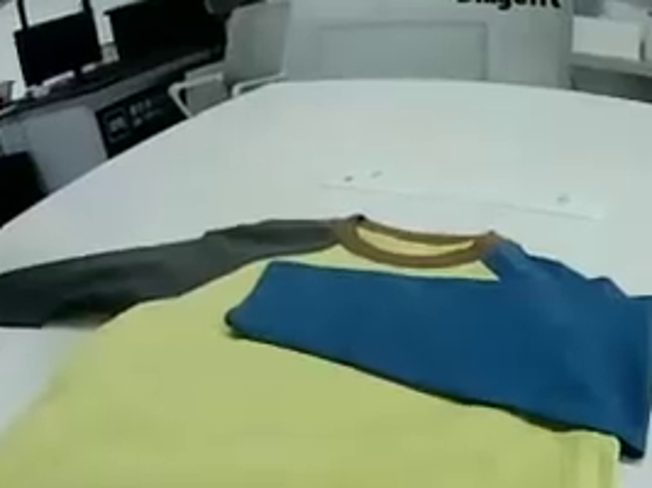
Question: Guess how far the surface at x=142, y=359 is from the lens. Measure in centimetres. Reply in plain English.
Answer: Around 32.3cm.

Question: Which lies at the greater depth: the surface at x=264, y=352 or the surface at x=536, y=462? Reply in plain English.
Answer: The surface at x=264, y=352 is the farther one.

Question: Check: the surface at x=57, y=428 nearer than 14cm to camera? True or false?
Answer: false

Question: What depth does the camera see the surface at x=557, y=30 at? Measure in centimetres. Reply in plain English.
Answer: That's 222.7cm.

